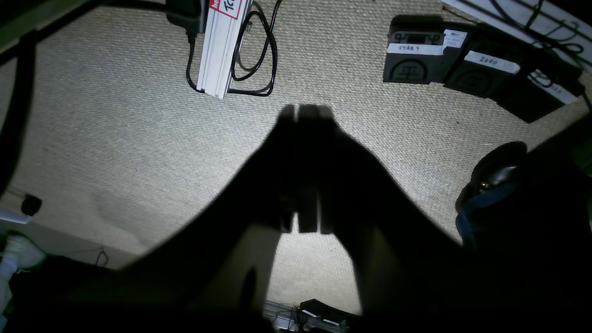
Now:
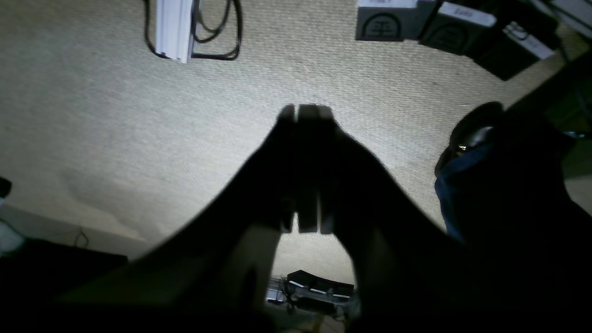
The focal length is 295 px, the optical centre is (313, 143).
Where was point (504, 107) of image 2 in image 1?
[528, 148]
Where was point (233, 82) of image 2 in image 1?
[263, 115]
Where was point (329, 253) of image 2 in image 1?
[343, 283]
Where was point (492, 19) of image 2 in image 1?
[517, 67]
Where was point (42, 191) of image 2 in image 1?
[70, 210]
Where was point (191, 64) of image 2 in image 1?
[225, 98]
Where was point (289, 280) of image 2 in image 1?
[302, 308]
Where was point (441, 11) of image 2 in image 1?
[466, 58]
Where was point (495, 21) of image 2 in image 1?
[519, 69]
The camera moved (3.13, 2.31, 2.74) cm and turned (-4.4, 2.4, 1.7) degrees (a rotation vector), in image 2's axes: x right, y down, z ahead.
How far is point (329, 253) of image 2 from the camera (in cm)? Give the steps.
Same point in image 1: (343, 283)
Lens distortion: small
With the camera's turn undone = (343, 283) rotated by (4.4, -2.4, -1.7) degrees = (333, 255)
Disparity in x = 333 − 329 = 4 px, too small to triangulate
Estimated depth ≈ 140.3 cm
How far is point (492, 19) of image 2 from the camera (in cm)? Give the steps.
Same point in image 1: (517, 67)
Lens distortion: small
With the camera's turn undone = (517, 67) rotated by (4.4, -2.4, -1.7) degrees = (501, 39)
Disparity in y = 39 − 19 = 20 px
Pixels from centre = 39 − 143 = -104 px
Depth = (focal length × move down − pixels from centre × move ahead) / disparity = (295 × 2.31 − (-104) × 2.74) / 20 = (681.45 − (-284.96)) / 20 = 966.41 / 20 = 48.3 cm
